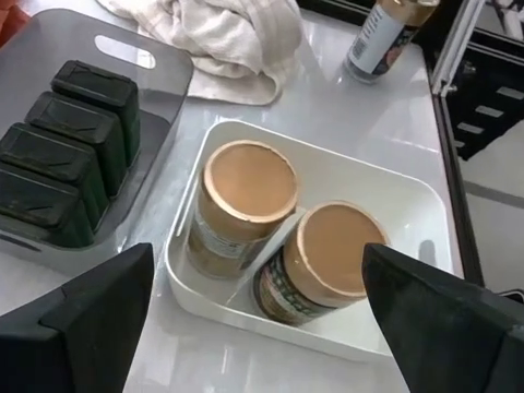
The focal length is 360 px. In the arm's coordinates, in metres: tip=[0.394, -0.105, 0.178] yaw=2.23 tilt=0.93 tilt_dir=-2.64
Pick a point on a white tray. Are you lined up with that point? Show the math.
White tray: pixel (402, 197)
Where the gripper would land, going straight down: (194, 355)
Error right in the image ≈ 0.163 m
Error up in the image ≈ 0.118 m
Image right, in the arm's axes = (cos(yaw), sin(yaw)) = (cos(2.23), sin(2.23)) = (-0.612, 0.790)
Image up, in the arm's axes = (-sin(yaw), cos(yaw)) = (-0.790, -0.612)
Move = error right * image right + error up * image up = 0.163 * (-0.612, 0.790) + 0.118 * (-0.790, -0.612) = (-0.193, 0.057) m
New position = tip + move = (0.394, -0.105) + (-0.193, 0.057) = (0.201, -0.048) m
Length of the move = sqrt((-0.193)^2 + 0.057^2) = 0.201 m
Lined up (within 0.02 m)? 0.201 >= 0.02, so no
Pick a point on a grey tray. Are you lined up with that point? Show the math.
Grey tray: pixel (145, 66)
Where the gripper would land, going straight down: (194, 355)
Error right in the image ≈ -0.063 m
Error up in the image ≈ 0.235 m
Image right, in the arm's axes = (cos(yaw), sin(yaw)) = (cos(2.23), sin(2.23)) = (-0.612, 0.790)
Image up, in the arm's axes = (-sin(yaw), cos(yaw)) = (-0.790, -0.612)
Move = error right * image right + error up * image up = -0.063 * (-0.612, 0.790) + 0.235 * (-0.790, -0.612) = (-0.147, -0.194) m
New position = tip + move = (0.394, -0.105) + (-0.147, -0.194) = (0.247, -0.299) m
Length of the move = sqrt((-0.147)^2 + (-0.194)^2) = 0.243 m
Lined up (within 0.02 m)? 0.243 >= 0.02, so no
